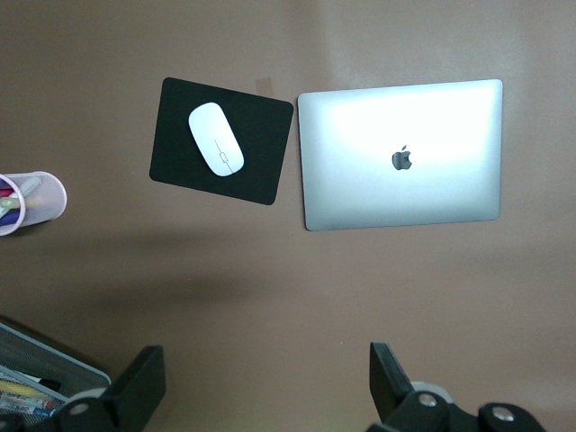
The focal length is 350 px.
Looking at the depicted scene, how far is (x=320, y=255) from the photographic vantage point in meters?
0.566

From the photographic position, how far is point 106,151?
0.554 meters

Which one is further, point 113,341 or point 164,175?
point 113,341

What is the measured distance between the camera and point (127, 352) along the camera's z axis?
611mm

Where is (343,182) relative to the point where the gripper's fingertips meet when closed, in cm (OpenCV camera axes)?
(9.1, -12.0, 37.5)

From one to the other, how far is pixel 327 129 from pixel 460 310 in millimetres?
367

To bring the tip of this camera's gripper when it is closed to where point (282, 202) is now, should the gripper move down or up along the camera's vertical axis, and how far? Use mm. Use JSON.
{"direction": "up", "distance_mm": 91}

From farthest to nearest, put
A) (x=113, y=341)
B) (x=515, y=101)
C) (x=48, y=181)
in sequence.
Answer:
1. (x=113, y=341)
2. (x=48, y=181)
3. (x=515, y=101)

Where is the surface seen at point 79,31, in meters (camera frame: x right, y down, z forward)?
(-0.321, -0.287, 0.525)

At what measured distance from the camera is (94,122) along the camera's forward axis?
1.794 ft

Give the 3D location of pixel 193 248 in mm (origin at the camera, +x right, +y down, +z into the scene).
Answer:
(-161, 48, 574)

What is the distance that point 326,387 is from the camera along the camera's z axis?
605mm

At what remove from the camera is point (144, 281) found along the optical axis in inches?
23.12

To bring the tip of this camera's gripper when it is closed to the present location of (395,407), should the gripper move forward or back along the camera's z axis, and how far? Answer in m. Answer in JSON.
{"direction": "back", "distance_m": 0.051}

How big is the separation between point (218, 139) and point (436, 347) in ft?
1.613

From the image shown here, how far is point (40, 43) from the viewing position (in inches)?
20.89

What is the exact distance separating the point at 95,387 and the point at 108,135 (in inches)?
16.58

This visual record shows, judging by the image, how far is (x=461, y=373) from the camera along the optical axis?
0.589m

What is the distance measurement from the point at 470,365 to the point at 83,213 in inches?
27.45

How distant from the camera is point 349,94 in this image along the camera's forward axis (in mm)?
517

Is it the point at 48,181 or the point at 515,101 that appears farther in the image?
the point at 48,181

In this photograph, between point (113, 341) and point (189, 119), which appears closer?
point (189, 119)

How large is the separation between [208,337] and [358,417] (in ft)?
0.983

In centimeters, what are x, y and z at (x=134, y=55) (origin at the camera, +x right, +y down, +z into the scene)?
(-23.8, -25.1, 52.7)

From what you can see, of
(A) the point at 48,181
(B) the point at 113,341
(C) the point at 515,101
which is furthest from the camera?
(B) the point at 113,341

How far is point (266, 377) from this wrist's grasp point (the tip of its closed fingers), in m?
0.492

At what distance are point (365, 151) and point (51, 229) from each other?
1.741ft
